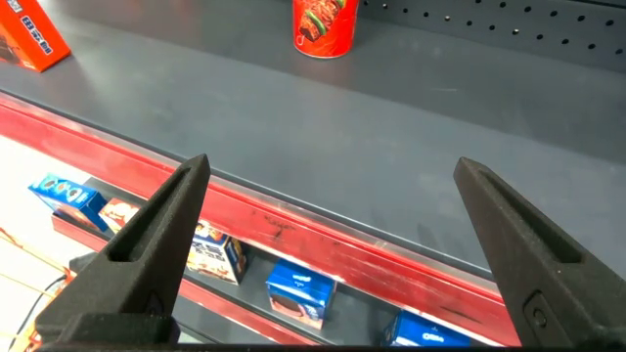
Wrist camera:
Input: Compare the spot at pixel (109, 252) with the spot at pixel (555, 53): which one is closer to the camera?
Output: The spot at pixel (109, 252)
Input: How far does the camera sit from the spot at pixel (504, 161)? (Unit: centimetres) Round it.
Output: 29 cm
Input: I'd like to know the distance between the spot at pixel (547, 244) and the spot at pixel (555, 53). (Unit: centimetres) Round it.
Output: 40 cm
